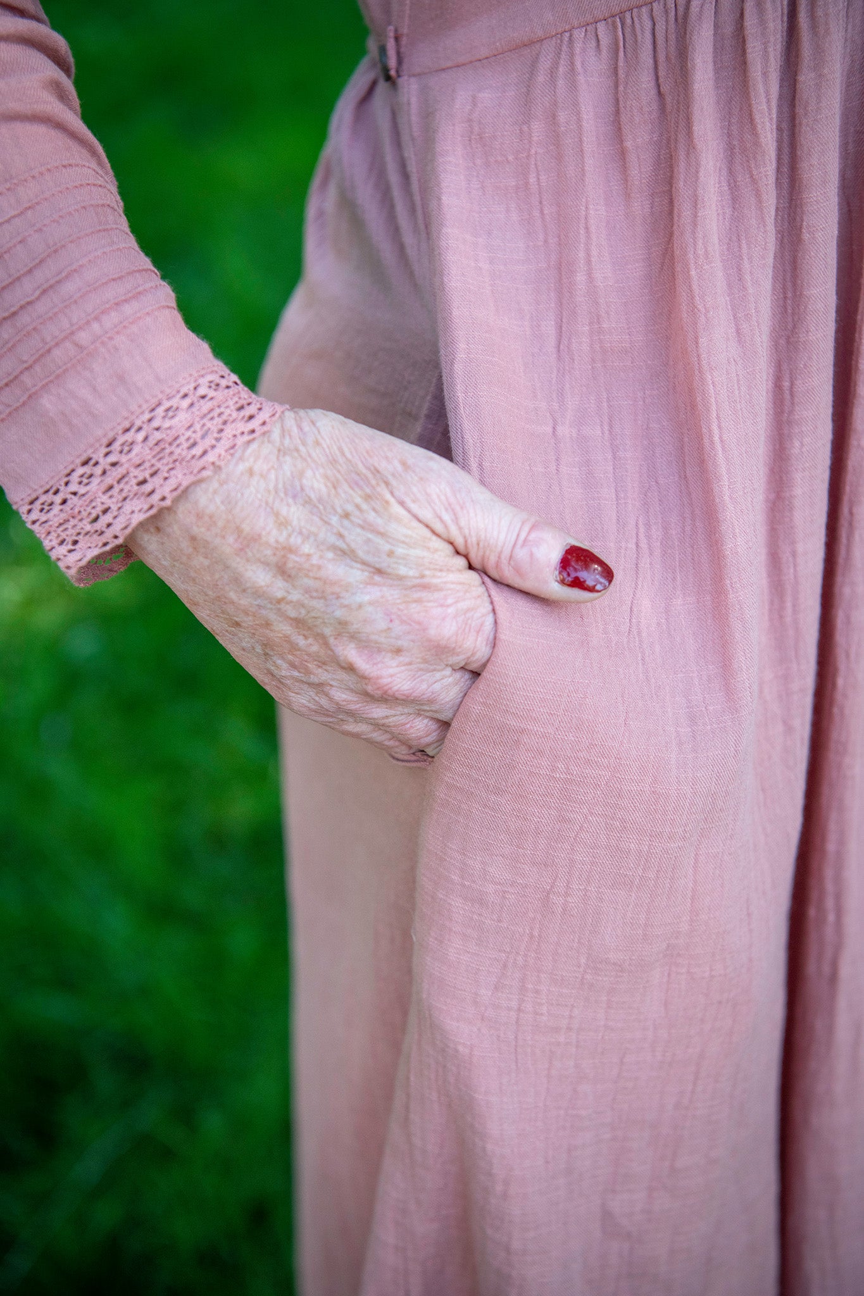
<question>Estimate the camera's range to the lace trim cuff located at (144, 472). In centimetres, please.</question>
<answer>Around 39.2 centimetres</answer>
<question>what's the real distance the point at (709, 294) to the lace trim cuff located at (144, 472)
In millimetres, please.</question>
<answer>Around 182 millimetres</answer>
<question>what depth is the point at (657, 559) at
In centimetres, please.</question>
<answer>Around 41.6 centimetres</answer>
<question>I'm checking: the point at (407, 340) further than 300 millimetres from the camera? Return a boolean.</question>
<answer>True</answer>
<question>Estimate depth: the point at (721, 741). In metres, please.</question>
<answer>Around 0.408 metres</answer>
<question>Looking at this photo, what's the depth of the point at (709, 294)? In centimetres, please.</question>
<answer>Around 40.3 centimetres</answer>
